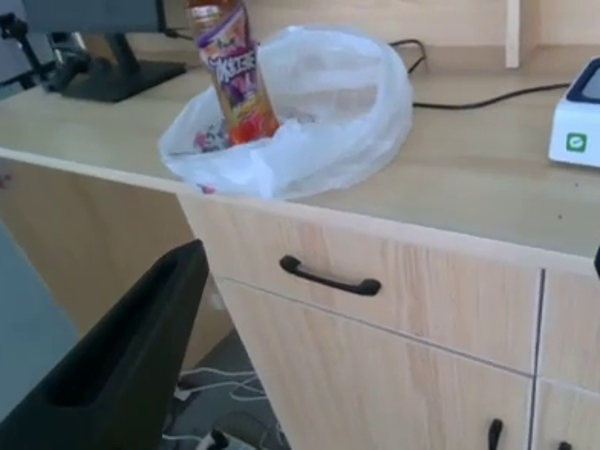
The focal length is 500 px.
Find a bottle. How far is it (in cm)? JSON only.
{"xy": [228, 60], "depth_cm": 50.3}
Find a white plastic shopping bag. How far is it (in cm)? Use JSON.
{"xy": [334, 74], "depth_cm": 67.2}
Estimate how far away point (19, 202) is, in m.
1.122
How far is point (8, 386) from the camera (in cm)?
166.2
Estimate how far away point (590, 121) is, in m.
0.436
